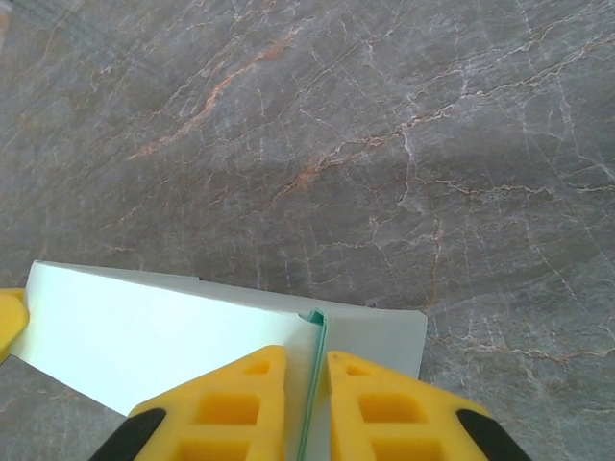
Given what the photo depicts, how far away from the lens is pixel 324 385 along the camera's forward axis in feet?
0.305

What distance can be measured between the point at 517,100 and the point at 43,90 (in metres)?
0.501

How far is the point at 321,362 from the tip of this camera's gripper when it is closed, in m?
0.003

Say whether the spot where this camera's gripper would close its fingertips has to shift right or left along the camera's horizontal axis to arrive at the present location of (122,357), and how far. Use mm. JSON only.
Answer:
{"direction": "left", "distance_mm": 66}

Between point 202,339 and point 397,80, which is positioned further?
point 397,80

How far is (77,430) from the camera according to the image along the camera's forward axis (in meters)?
0.291

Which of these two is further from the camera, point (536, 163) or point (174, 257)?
point (174, 257)

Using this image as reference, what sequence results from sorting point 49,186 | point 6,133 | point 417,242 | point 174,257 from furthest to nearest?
point 6,133, point 49,186, point 174,257, point 417,242

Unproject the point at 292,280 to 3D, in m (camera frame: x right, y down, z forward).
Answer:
(-0.011, 0.031, 0.217)

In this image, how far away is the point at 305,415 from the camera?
9.1 centimetres

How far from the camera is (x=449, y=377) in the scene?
0.545ft

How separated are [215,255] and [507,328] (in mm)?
176

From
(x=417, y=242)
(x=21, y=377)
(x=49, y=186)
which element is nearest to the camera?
(x=417, y=242)

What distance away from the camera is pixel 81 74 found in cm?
39.8

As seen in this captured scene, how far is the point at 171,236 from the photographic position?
27.7cm

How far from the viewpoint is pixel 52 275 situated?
161mm

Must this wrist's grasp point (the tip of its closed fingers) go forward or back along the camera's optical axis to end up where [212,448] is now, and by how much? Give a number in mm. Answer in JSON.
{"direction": "back", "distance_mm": 34}

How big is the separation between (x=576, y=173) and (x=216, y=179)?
20.8cm

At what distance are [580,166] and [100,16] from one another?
0.465m

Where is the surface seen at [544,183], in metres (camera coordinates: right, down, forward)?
(0.101, -0.019, 0.161)

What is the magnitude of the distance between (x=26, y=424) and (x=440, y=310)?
1.223 feet

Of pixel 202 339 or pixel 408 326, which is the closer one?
pixel 202 339

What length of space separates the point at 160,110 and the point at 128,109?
4.9 cm

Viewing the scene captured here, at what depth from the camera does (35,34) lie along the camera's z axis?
0.483 metres

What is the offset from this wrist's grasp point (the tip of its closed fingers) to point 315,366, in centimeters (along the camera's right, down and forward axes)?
(0.1, 0.0, 0.1)

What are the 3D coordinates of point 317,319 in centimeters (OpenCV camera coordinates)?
(0.2, 2.4, 9.8)

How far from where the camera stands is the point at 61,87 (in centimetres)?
41.5
